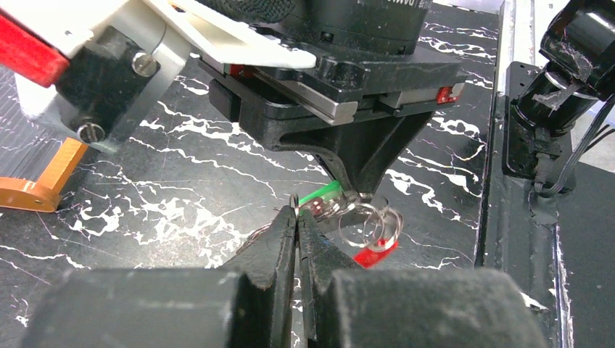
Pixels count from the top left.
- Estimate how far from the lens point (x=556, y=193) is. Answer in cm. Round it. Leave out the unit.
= 31
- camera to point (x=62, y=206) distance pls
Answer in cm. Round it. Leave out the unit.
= 29
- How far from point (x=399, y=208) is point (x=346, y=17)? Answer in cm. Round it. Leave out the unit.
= 23
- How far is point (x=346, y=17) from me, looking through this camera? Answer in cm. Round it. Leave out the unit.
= 10
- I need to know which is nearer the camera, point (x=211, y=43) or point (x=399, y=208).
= point (x=211, y=43)
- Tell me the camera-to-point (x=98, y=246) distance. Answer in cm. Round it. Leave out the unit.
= 27
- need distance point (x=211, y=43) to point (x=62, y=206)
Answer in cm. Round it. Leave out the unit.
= 29
